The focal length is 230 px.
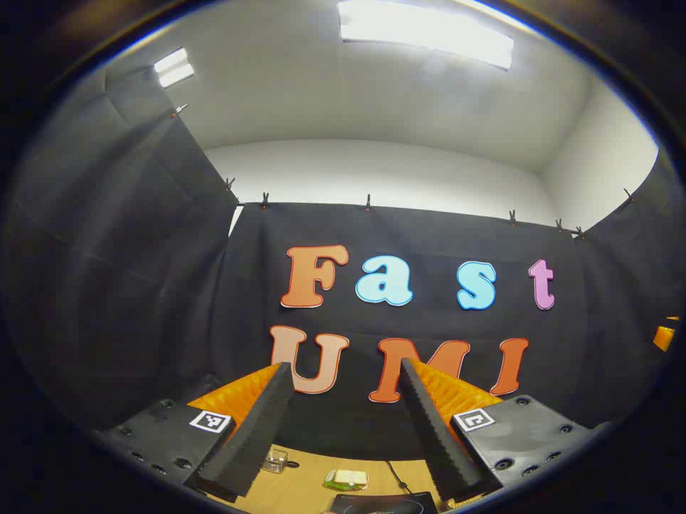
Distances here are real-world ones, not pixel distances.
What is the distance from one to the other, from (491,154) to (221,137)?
2.378 meters

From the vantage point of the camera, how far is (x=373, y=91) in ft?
3.670

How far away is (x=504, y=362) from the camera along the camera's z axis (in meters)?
0.537

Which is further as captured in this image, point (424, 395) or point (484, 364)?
point (484, 364)

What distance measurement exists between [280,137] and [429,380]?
2.040m

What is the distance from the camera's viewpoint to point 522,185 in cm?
129.0

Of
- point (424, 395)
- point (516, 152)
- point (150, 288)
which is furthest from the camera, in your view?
point (516, 152)

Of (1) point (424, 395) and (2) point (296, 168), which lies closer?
(1) point (424, 395)

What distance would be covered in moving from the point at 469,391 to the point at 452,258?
2.373 feet

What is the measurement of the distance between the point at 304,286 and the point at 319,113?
1.465 meters

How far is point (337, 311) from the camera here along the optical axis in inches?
28.20

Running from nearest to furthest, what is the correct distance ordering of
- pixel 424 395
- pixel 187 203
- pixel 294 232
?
pixel 424 395 → pixel 187 203 → pixel 294 232

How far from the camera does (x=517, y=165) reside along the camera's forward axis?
55.26 inches

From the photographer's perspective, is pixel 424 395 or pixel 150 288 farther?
pixel 150 288

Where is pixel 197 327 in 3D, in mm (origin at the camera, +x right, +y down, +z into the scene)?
(-536, 294, 671)

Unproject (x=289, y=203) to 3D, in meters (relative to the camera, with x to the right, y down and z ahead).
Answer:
(-0.239, -0.268, 0.958)

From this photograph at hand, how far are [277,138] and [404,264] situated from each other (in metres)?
1.665

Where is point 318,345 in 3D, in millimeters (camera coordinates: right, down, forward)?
(-80, 331, 685)

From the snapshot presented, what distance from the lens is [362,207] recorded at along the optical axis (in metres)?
0.891

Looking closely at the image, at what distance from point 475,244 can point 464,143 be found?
1.267 metres

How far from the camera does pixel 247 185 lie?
4.807 feet

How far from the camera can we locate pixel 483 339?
1.928ft

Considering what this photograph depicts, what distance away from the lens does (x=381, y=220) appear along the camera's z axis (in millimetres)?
848
